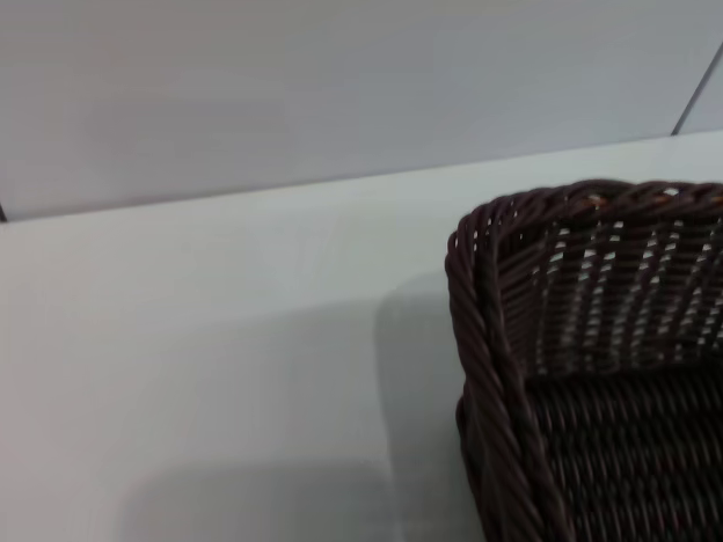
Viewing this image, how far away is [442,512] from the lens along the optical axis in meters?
0.362

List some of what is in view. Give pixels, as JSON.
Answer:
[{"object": "basket", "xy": [592, 364]}]

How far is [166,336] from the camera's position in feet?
1.358

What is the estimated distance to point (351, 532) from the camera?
35.2 centimetres

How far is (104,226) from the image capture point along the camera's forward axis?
0.462 m

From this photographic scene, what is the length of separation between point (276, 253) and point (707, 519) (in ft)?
0.936

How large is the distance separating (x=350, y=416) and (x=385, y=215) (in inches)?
6.09

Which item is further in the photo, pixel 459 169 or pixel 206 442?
pixel 459 169

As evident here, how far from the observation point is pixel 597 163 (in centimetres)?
53.5

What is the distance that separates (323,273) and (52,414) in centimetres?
17.6

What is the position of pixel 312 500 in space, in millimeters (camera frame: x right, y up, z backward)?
(-25, -117, -360)

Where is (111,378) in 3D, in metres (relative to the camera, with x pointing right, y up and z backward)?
(-0.139, -0.060, -0.394)

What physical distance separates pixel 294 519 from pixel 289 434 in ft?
0.149

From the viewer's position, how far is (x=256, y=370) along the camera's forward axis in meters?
0.404

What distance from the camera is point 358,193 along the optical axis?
0.498 meters

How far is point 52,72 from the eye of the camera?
14.90 inches

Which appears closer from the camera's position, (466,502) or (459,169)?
(466,502)
